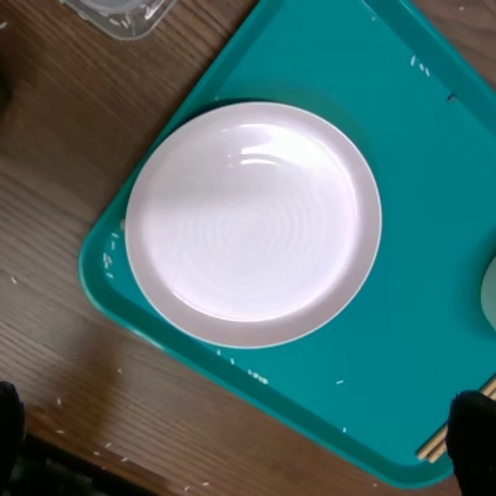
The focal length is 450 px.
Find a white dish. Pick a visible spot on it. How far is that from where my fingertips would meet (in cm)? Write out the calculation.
Where the fingertips would meet: at (233, 408), depth ≈ 9.5 cm
White dish: at (255, 212), depth ≈ 33.6 cm
Ahead = object depth - fingertip depth = 33.6 - 9.5 = 24.1 cm
Right of the fingertips ≈ 1.4 cm
Down from the fingertips ≈ -6.1 cm
Straight-line distance = √(ahead² + right² + down²) = √(24.1² + 1.4² + (-6.1)²) = 24.9 cm
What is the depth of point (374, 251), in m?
0.35
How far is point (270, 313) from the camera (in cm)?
36.5
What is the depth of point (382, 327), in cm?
38.7
